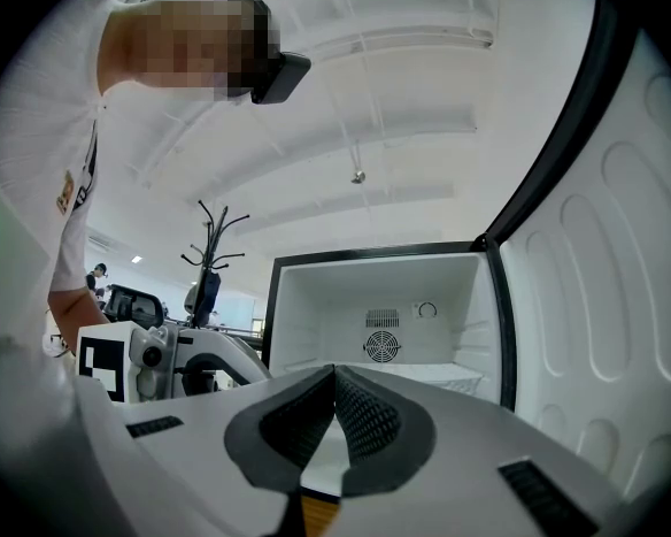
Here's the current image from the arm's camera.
**Compute the depth of the coat stand near 218,230 in camera coordinates. Answer in metres.**
0.99 meters

**Find the distance between the round fan grille near 382,346 and the camera. Answer in metres.**
0.45 meters

**Which sits closer to the camera, the spot at pixel 237,173 or the spot at pixel 231,308, in this frame?**
The spot at pixel 237,173

**closer to camera: the spot at pixel 306,325 or the spot at pixel 324,156?**
The spot at pixel 306,325

